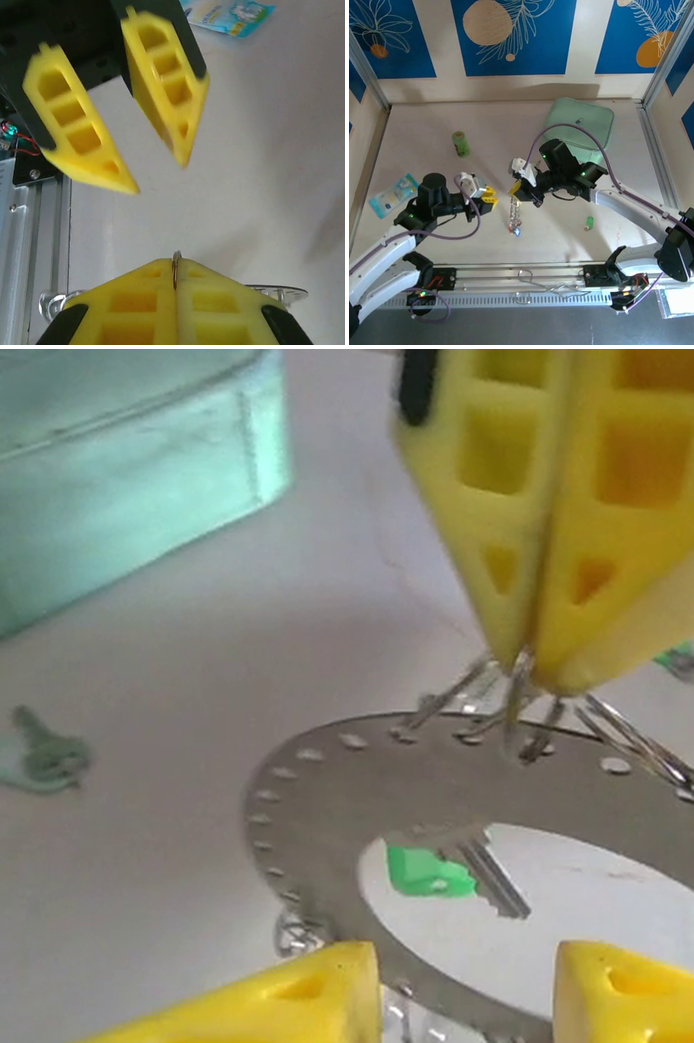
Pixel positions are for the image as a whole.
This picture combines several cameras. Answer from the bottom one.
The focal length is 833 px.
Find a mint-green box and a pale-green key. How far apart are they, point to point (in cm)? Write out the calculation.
Mint-green box: pixel (9, 447), depth ~ 37.4 cm
Pale-green key: pixel (30, 757), depth ~ 35.4 cm
Gap across the image ~ 14.0 cm
Depth gap = 37.4 - 35.4 = 2.0 cm
Straight-line distance = sqrt(gap across the image**2 + depth gap**2) = sqrt(14.0**2 + 2.0**2) = 14.1 cm
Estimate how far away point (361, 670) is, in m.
0.408
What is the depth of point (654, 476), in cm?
9.8
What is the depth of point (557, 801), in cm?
12.9
